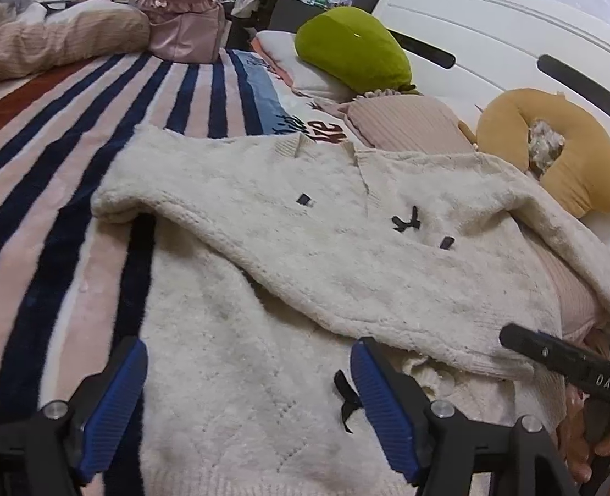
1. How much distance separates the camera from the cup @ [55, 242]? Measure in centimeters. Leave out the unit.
cup not found
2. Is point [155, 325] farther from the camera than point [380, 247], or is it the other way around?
point [380, 247]
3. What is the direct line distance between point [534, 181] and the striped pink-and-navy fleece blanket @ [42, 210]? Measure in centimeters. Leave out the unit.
83.5
